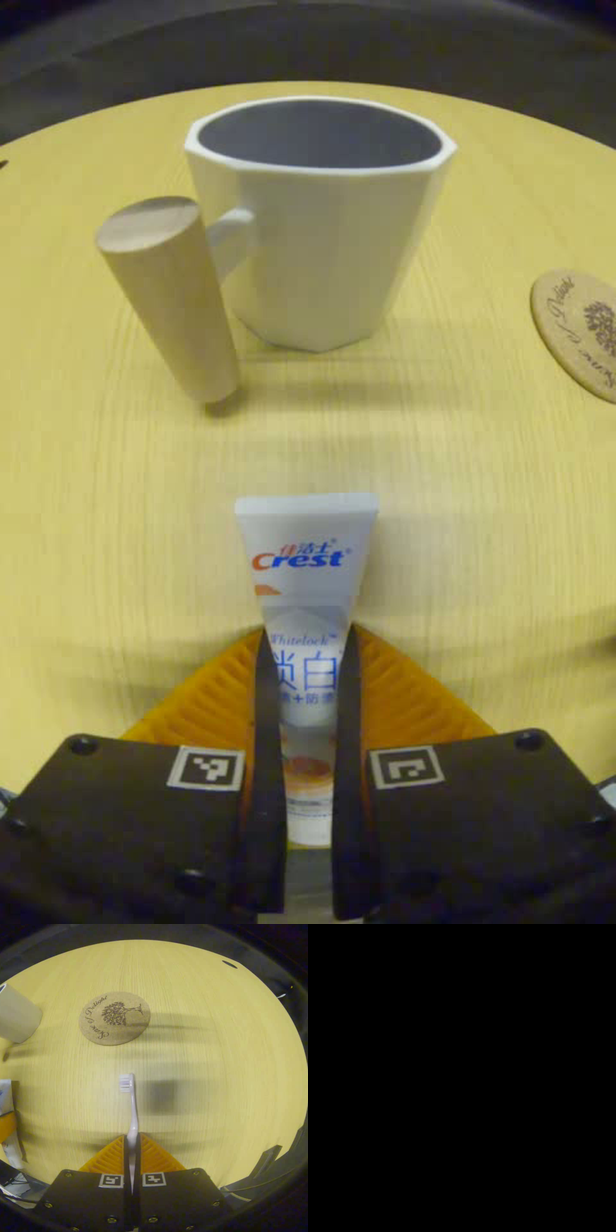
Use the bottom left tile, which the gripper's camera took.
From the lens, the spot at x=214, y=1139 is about 15.8 cm away.
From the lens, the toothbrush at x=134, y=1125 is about 14.5 cm away.
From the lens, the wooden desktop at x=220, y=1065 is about 17.2 cm away.
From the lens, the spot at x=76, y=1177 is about 5.4 cm away.
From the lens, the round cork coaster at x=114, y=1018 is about 16.0 cm away.
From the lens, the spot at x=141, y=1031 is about 16.4 cm away.
